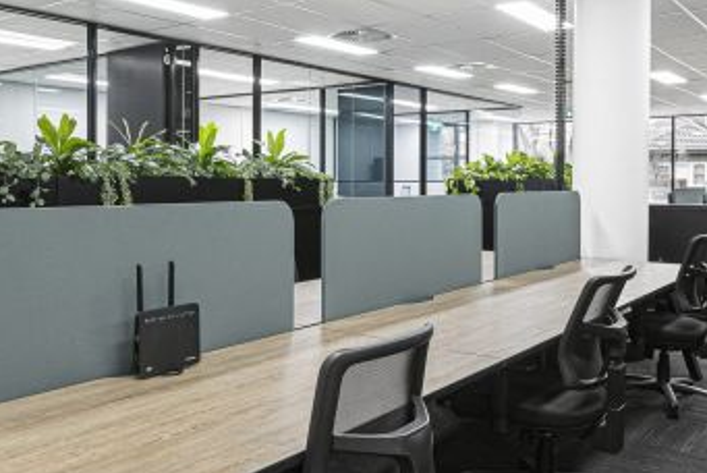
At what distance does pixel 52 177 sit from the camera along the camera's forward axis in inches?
111

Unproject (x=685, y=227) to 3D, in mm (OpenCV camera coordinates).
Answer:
(2477, -96, 5862)

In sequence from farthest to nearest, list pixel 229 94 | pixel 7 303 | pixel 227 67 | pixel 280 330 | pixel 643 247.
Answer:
pixel 229 94
pixel 227 67
pixel 643 247
pixel 280 330
pixel 7 303

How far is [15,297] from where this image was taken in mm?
1462

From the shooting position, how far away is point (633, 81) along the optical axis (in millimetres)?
4587

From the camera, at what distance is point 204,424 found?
1.40 meters

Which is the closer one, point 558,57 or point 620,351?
point 620,351

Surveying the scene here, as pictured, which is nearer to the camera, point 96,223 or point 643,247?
point 96,223

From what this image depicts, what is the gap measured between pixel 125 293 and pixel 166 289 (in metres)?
0.12

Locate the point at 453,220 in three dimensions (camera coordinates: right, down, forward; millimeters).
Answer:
(382, -72, 2986)

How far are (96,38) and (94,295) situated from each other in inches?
190

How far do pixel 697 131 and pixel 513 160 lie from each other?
9.61 meters

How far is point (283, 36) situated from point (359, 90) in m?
2.89

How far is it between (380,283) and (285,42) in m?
4.46

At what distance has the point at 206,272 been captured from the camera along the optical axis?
191cm

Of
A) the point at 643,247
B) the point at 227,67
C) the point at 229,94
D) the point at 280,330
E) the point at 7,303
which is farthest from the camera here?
the point at 229,94

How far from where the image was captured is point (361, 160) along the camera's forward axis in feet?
30.6

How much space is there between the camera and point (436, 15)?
218 inches

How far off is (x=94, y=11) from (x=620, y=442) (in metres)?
4.45

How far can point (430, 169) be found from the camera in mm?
10430

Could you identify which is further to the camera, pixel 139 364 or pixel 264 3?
pixel 264 3

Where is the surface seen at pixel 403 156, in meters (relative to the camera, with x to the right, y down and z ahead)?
(0.62, -1.10, 9.88)

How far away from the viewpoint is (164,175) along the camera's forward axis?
335 centimetres
